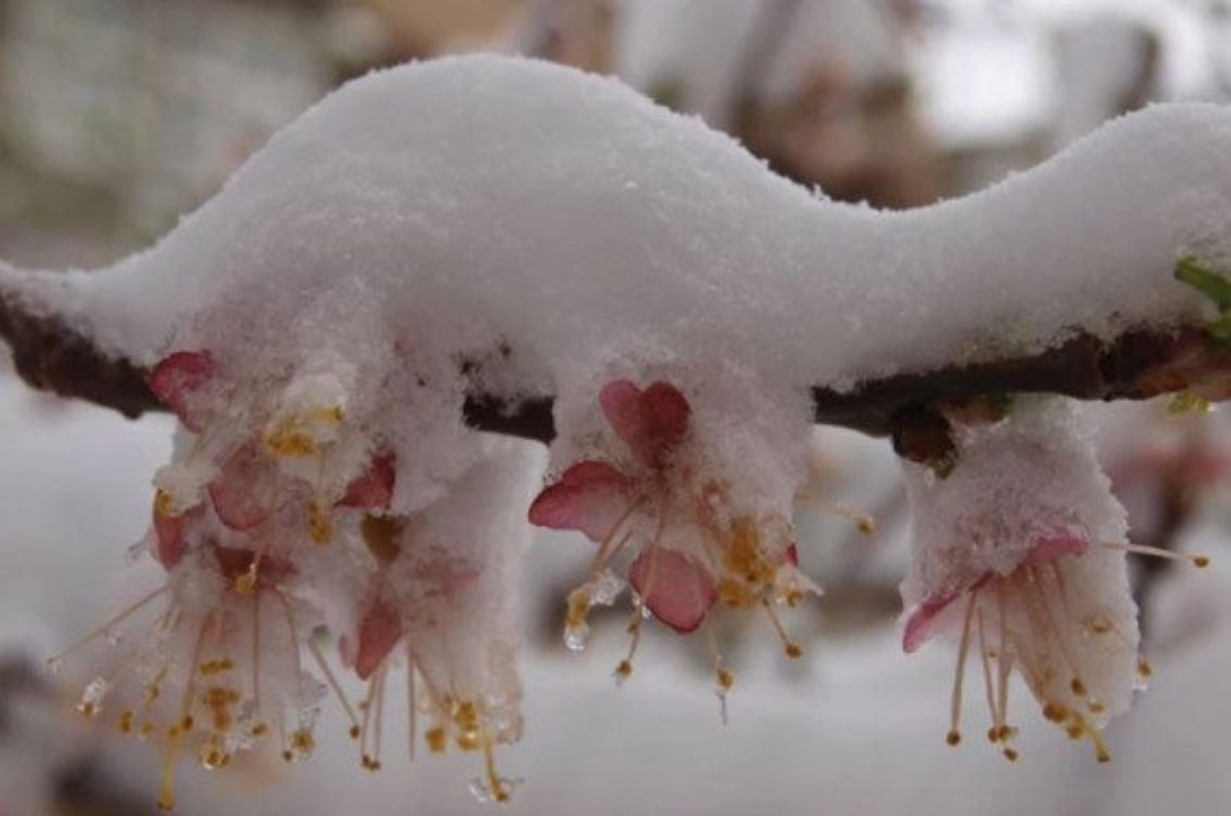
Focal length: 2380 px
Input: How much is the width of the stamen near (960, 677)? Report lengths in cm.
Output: 0.1
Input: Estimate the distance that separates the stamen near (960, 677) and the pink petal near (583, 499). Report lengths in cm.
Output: 3.9
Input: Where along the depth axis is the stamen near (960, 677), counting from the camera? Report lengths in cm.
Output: 20.9
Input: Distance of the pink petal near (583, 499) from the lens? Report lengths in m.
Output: 0.196
